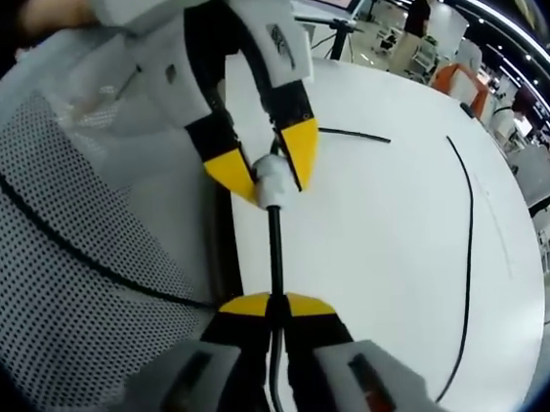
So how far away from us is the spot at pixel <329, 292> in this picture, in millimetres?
around 191 millimetres
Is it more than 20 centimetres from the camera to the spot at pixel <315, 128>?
no
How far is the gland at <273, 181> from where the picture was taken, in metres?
around 0.11 metres
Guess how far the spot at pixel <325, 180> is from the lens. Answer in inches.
around 10 inches
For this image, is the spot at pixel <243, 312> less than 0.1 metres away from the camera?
yes
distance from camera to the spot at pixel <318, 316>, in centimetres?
around 8 centimetres
